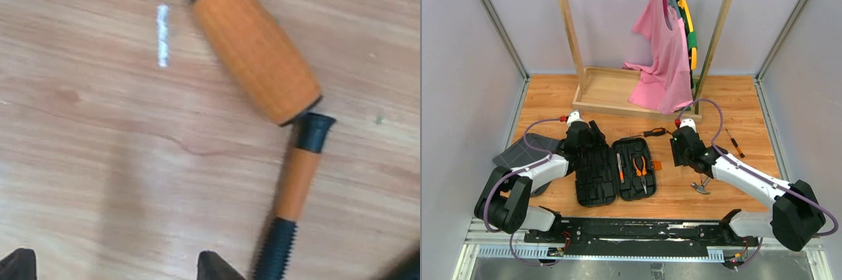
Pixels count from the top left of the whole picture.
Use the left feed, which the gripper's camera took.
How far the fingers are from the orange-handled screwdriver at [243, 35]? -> about 10.7 cm
